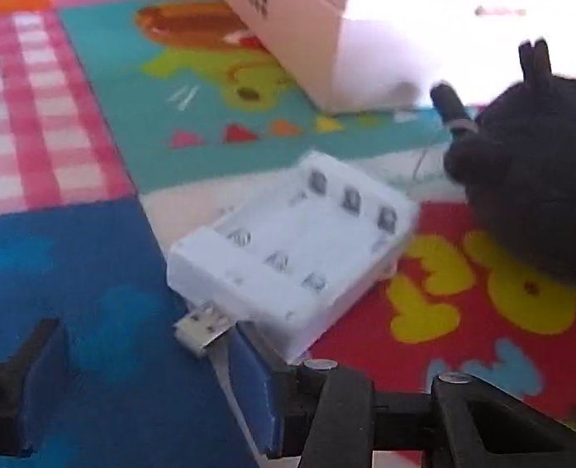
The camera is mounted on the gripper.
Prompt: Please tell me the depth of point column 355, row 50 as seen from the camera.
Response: It's about 27 cm away.

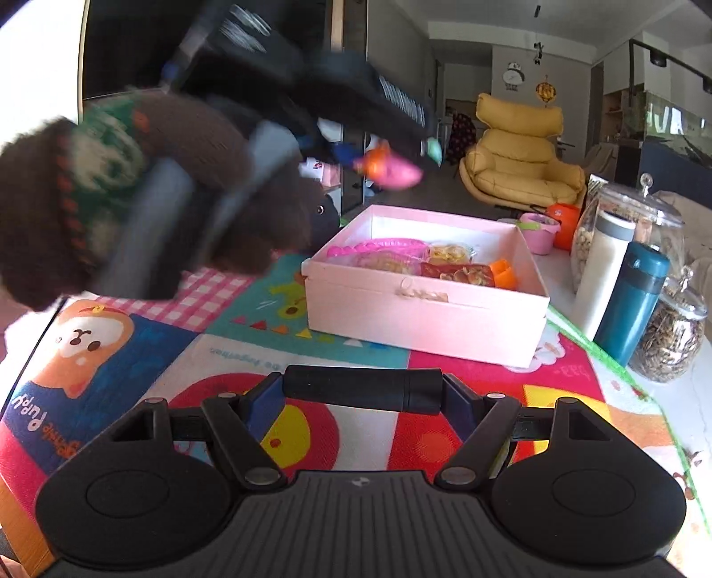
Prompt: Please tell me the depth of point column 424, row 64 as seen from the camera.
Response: It's about 416 cm away.

